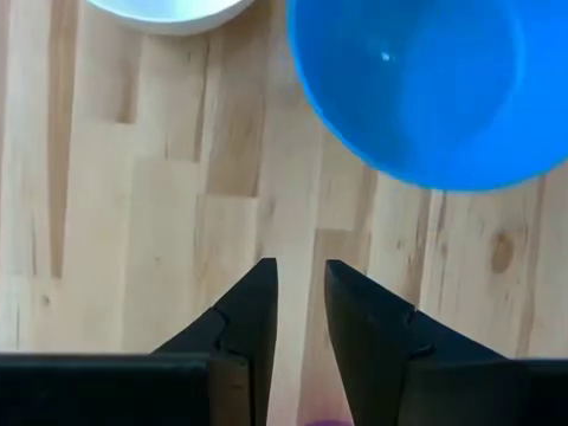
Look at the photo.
If the photo were rotated a quarter turn counterclockwise, would the white bowl at (173, 24) end up nearer the top or bottom? Answer: bottom
Starting at the middle of the photo, does the path to the white bowl at (173, 24) head away from or towards the right border? Answer: away from
